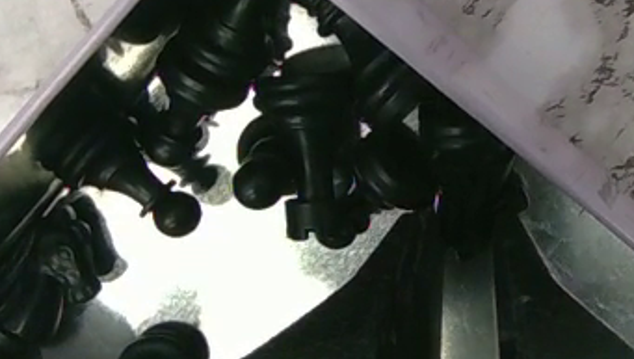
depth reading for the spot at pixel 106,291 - 172 mm.
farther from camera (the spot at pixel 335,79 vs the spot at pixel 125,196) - The spot at pixel 125,196.
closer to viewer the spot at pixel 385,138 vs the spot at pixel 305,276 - The spot at pixel 385,138.
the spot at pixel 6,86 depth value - 162 mm.
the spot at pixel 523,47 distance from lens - 143 mm.
